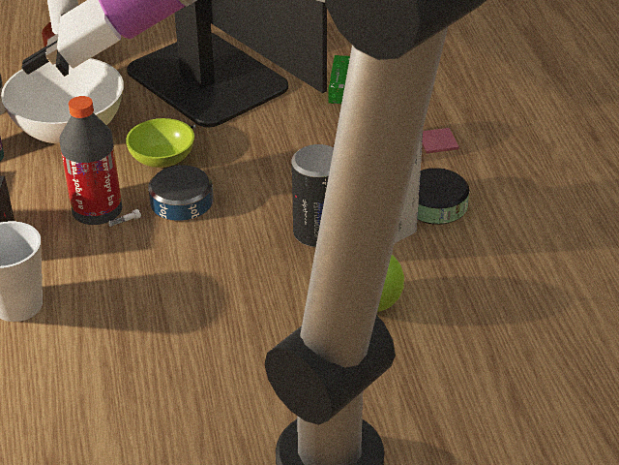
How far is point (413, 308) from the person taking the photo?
4.796 feet

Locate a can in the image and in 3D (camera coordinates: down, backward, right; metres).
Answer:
(181, 193), at (-0.052, -1.582, -0.169)

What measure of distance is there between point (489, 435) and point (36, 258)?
558mm

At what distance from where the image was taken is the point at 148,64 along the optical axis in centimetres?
187.0

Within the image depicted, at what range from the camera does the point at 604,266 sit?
1517 millimetres

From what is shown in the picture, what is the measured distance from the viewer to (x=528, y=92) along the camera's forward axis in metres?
1.819

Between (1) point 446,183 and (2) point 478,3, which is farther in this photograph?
(1) point 446,183

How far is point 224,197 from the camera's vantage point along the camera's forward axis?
163.1cm

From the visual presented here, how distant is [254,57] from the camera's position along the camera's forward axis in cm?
190.1

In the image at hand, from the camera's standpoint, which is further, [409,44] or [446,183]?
[446,183]

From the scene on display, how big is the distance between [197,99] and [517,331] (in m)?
0.636

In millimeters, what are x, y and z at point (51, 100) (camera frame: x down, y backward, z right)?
(-196, -1784, -383)

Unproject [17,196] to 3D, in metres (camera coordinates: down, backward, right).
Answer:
(-0.049, -1.636, -0.397)

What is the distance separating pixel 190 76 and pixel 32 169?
0.292 m

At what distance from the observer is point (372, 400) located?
4.425 feet

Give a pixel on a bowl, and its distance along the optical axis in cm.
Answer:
[161, 141], 171.9 cm

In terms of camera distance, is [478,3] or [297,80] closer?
[478,3]

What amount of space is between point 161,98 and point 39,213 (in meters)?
0.302

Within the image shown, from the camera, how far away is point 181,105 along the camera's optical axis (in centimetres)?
178.3
